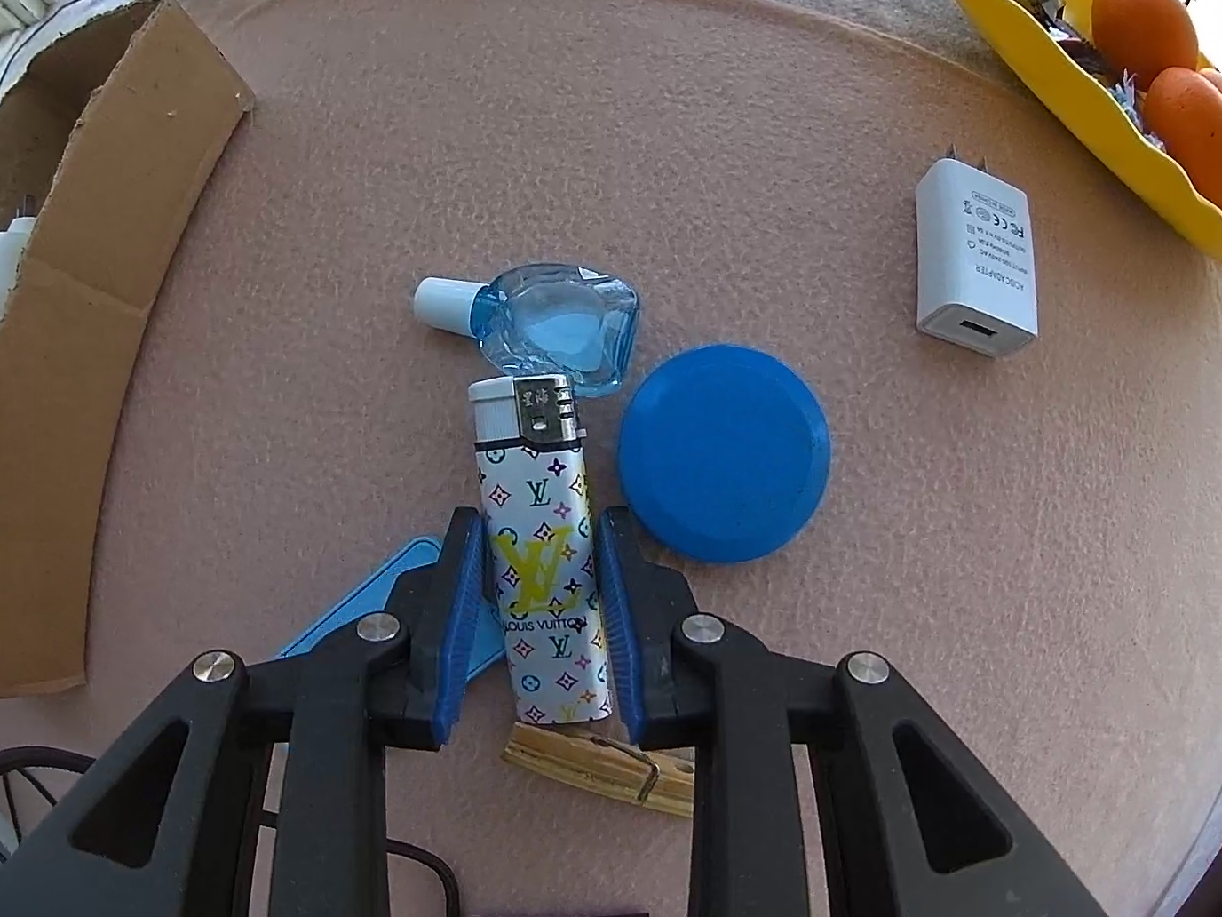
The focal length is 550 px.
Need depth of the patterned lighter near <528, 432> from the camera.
11.3 cm

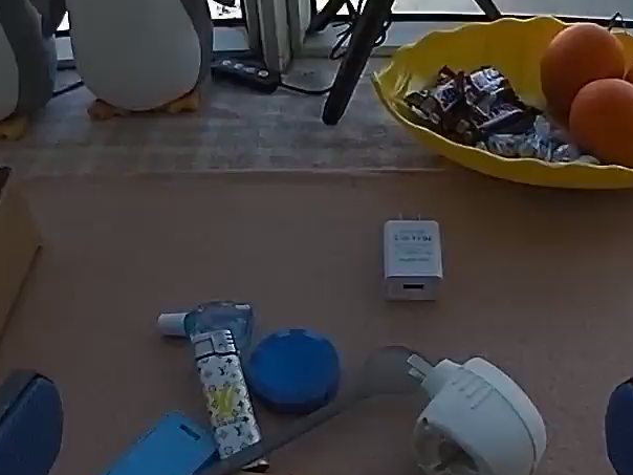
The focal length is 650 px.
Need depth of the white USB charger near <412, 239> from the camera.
39.1 cm

